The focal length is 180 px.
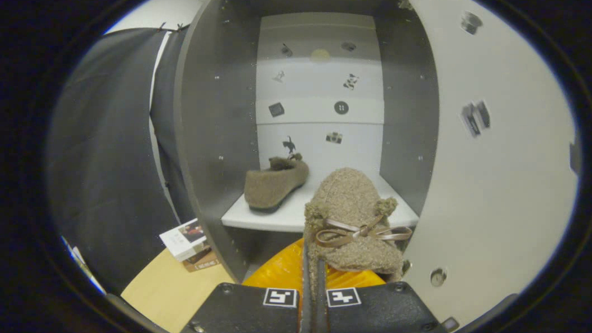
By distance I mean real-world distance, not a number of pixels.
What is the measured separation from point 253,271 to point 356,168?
0.428 m

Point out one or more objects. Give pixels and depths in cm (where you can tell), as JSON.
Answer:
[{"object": "wooden counter", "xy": [165, 289]}, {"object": "cabinet door", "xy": [494, 160]}, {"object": "small ribbon bow", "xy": [363, 232]}, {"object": "white shelf", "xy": [292, 217], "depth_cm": 30.4}, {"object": "open shoe cabinet", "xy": [214, 105], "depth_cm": 28.7}]

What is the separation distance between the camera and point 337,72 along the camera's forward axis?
17.28 inches

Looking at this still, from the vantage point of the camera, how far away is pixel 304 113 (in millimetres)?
482

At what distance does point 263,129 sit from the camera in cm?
50.8

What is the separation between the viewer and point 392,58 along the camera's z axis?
0.329 metres

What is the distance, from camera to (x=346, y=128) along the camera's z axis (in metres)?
0.481

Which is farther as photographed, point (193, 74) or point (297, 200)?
point (297, 200)

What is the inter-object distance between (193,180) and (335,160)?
0.380 metres

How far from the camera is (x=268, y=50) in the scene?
1.443 feet

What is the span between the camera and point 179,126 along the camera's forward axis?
0.693 feet

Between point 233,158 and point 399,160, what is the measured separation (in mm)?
360

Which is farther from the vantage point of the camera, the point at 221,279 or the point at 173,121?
the point at 173,121

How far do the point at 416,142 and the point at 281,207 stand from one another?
292 millimetres

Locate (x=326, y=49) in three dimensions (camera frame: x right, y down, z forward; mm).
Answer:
(80, -391, 422)

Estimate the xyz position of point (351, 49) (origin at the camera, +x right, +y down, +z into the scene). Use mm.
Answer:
(153, -395, 411)

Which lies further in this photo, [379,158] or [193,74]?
[379,158]

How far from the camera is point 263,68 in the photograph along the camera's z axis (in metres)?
0.458
